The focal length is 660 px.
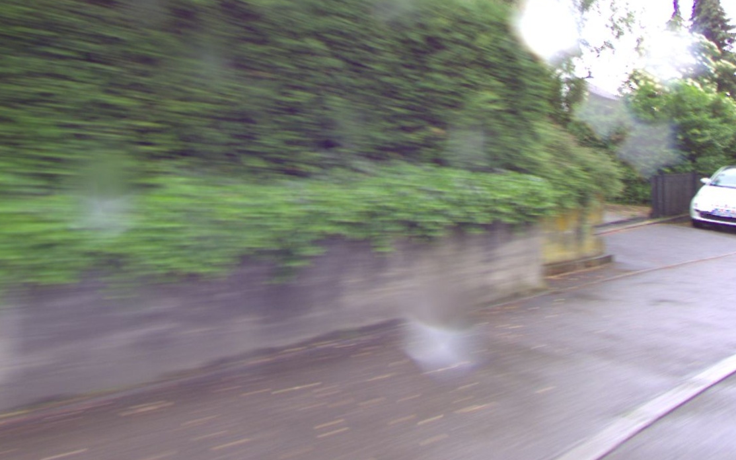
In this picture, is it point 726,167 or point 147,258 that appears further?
point 726,167

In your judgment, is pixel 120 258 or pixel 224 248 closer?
pixel 120 258

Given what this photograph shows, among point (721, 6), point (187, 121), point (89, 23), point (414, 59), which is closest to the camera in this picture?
point (89, 23)

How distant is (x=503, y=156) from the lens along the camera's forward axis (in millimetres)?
8583

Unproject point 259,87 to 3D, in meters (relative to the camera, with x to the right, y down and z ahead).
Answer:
(-0.93, -1.17, 5.49)

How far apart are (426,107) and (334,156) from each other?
1.58m

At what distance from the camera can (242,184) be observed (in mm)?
5595

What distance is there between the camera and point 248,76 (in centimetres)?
565

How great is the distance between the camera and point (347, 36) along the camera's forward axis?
6503mm

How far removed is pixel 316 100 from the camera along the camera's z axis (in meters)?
6.42

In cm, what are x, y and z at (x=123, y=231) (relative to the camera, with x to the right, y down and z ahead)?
(-161, 1, 418)

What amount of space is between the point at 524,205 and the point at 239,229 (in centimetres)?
414

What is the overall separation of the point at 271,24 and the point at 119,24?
63.5 inches

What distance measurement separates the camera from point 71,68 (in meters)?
4.33

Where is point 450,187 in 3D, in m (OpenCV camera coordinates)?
(0.82, -0.42, 6.78)

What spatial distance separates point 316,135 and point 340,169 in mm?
436

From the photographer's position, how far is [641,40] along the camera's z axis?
22978mm

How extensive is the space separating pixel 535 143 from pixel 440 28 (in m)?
2.18

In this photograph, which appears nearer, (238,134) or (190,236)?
(190,236)

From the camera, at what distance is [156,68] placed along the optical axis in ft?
16.1

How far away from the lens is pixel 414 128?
774 centimetres

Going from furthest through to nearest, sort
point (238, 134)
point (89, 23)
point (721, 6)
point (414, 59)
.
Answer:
point (721, 6), point (414, 59), point (238, 134), point (89, 23)

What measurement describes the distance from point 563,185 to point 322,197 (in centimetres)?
526
